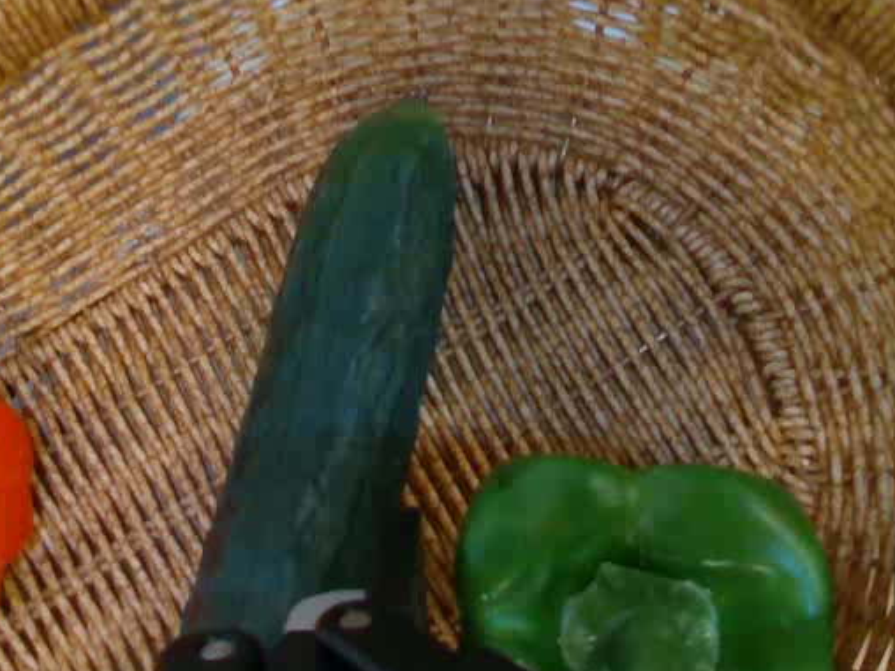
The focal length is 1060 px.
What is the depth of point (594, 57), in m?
0.261
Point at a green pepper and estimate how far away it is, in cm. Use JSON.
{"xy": [724, 532], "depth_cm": 18.6}
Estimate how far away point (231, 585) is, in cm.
21.4
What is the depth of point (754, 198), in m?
0.254
